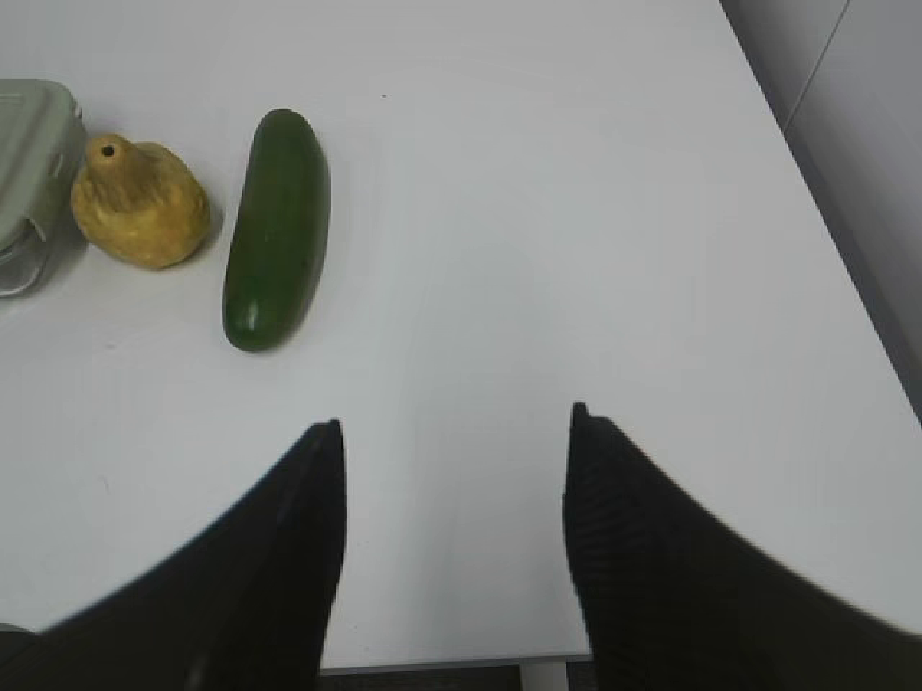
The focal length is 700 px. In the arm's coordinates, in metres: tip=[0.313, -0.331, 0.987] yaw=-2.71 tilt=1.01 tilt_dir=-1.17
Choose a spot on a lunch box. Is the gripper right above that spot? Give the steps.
Lunch box: at (32, 159)
Spot straight below the gripper: (426, 665)
Gap right in the image ≈ -0.221 m
Gap up in the image ≈ 0.250 m
Image right, in the arm's axes = (cos(yaw), sin(yaw)) = (cos(-2.71), sin(-2.71)) = (-0.908, -0.418)
Image up, in the arm's axes = (-sin(yaw), cos(yaw)) = (0.418, -0.908)
Move = gap right × image right + gap up × image up = -0.221 × (-0.908, -0.418) + 0.250 × (0.418, -0.908) = (0.305, -0.135) m
Target = tip + move = (0.313, -0.331) + (0.305, -0.135) = (0.618, -0.466) m
Distance to move = √(0.305² + (-0.135)²) = 0.334 m
Lined up (within 0.02 m)? 0.334 ≥ 0.02, so no
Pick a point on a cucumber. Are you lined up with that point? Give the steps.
Cucumber: at (277, 228)
Spot straight below the gripper: (426, 665)
Gap right in the image ≈ -0.088 m
Gap up in the image ≈ 0.221 m
Image right, in the arm's axes = (cos(yaw), sin(yaw)) = (cos(-2.71), sin(-2.71)) = (-0.908, -0.418)
Image up, in the arm's axes = (-sin(yaw), cos(yaw)) = (0.418, -0.908)
Move = gap right × image right + gap up × image up = -0.088 × (-0.908, -0.418) + 0.221 × (0.418, -0.908) = (0.172, -0.164) m
Target = tip + move = (0.313, -0.331) + (0.172, -0.164) = (0.485, -0.495) m
Distance to move = √(0.172² + (-0.164)²) = 0.238 m
Lined up (within 0.02 m)? 0.238 ≥ 0.02, so no
